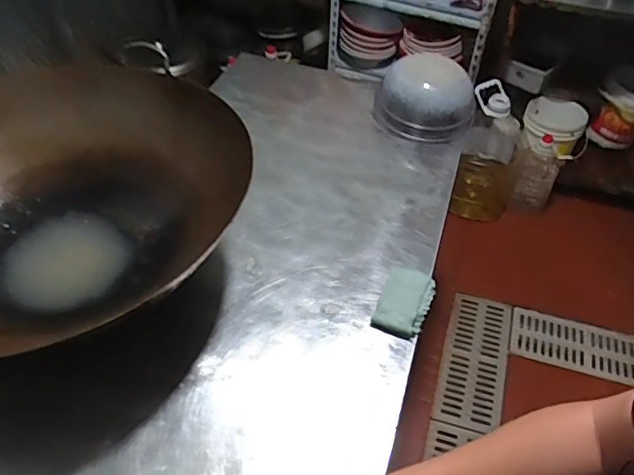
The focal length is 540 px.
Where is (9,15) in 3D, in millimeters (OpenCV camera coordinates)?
(-1018, -736, 1873)

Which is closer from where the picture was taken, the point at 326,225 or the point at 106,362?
the point at 106,362

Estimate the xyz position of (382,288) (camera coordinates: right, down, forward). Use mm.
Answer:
(107, 83, 863)

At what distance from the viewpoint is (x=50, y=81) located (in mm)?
978

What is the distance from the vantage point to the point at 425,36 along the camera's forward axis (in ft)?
6.422

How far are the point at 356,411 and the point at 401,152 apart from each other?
601 mm

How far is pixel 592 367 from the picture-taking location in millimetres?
1631

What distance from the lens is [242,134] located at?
2.778 ft

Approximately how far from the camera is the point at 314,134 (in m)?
1.213

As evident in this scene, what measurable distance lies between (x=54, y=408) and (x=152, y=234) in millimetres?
303

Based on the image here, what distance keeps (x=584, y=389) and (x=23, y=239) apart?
154.4 centimetres

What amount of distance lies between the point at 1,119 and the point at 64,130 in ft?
0.333

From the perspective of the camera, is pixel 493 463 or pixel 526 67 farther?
pixel 526 67

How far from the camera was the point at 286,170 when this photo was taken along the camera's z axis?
1061mm

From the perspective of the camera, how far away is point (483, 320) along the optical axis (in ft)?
5.703

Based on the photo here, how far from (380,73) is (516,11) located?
67.8 cm

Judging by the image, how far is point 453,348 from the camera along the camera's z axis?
1.687 meters

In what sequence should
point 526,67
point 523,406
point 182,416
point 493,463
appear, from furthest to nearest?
1. point 526,67
2. point 523,406
3. point 182,416
4. point 493,463

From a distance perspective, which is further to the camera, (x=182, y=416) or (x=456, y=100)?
(x=456, y=100)

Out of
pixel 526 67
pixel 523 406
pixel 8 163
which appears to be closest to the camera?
pixel 8 163

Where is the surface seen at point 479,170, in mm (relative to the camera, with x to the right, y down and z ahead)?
(603, -246, 1955)

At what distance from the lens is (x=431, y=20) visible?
6.114 feet

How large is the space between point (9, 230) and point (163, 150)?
0.280 metres
